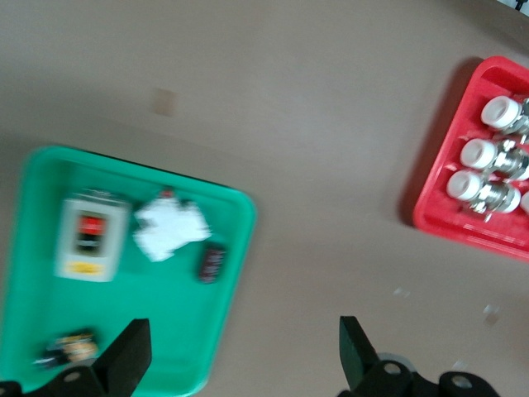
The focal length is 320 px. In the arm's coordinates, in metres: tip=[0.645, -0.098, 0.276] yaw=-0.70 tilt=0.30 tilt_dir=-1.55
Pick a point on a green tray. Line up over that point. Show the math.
Green tray: pixel (46, 305)
Where the gripper would land: (217, 191)
Error right in the image ≈ -0.235 m
Error up in the image ≈ -0.147 m
Image right, in the arm's axes = (cos(yaw), sin(yaw)) = (cos(-0.70), sin(-0.70)) = (0.765, -0.644)
Image up, in the arm's axes = (-sin(yaw), cos(yaw)) = (0.644, 0.765)
Move = error right × image right + error up × image up = -0.235 × (0.765, -0.644) + (-0.147) × (0.644, 0.765) = (-0.274, 0.039) m
Target = tip + move = (0.645, -0.098) + (-0.274, 0.039) = (0.371, -0.059) m
Length of the move = √((-0.274)² + 0.039²) = 0.277 m
Lined up before the move (within 0.02 m)? 0.277 ≥ 0.02, so no
